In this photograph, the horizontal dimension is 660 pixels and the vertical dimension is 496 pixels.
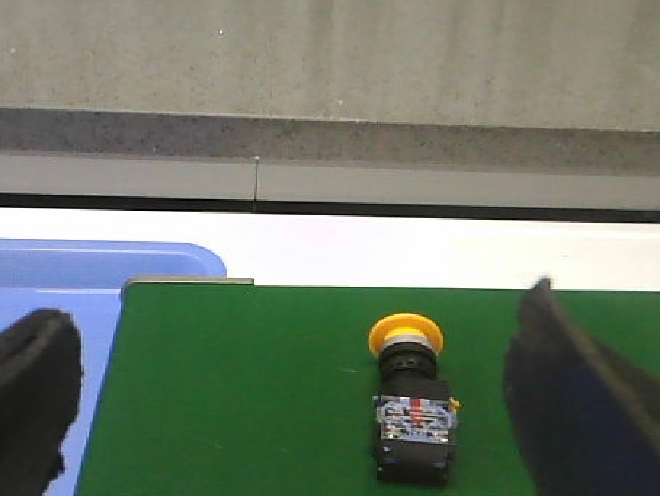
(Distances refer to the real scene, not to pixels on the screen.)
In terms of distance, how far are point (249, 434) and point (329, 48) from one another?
46.0 cm

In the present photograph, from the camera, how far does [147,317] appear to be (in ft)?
1.34

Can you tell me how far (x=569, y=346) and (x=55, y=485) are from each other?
1.227 ft

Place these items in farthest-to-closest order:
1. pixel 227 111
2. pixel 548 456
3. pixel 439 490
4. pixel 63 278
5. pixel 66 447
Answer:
pixel 227 111 > pixel 63 278 > pixel 66 447 > pixel 439 490 > pixel 548 456

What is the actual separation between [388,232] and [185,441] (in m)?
0.32

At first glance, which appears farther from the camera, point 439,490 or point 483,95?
point 483,95

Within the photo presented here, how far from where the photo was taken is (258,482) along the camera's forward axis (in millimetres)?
329

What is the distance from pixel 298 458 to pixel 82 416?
0.16m

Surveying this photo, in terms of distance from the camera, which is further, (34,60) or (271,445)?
(34,60)

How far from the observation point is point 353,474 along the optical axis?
33.6 centimetres

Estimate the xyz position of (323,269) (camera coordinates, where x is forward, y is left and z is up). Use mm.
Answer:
(574, 5, -17)

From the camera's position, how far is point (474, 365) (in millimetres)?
396

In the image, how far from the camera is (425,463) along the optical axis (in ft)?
1.07

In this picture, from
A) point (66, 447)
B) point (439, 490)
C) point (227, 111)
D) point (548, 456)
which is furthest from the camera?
point (227, 111)

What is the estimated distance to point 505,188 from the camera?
626 millimetres

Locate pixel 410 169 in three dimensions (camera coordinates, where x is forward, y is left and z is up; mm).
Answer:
(610, -69, 67)

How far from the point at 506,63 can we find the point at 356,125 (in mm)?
219

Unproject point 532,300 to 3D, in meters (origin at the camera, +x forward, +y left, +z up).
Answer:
(0.108, -0.030, -0.008)

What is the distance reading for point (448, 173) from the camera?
614 millimetres

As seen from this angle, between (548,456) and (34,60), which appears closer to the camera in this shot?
(548,456)

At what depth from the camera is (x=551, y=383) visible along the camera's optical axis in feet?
0.33

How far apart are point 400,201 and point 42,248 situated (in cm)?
29.9

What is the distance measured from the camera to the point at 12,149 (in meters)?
0.57
